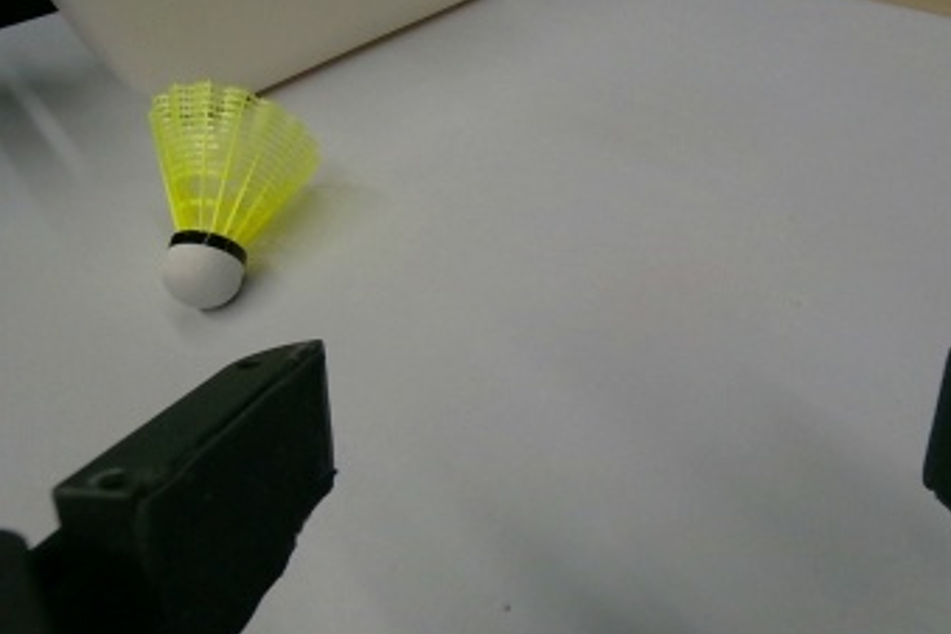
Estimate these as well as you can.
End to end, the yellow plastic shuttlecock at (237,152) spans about 70 millimetres.
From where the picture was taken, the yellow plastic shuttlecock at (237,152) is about 236 millimetres away.
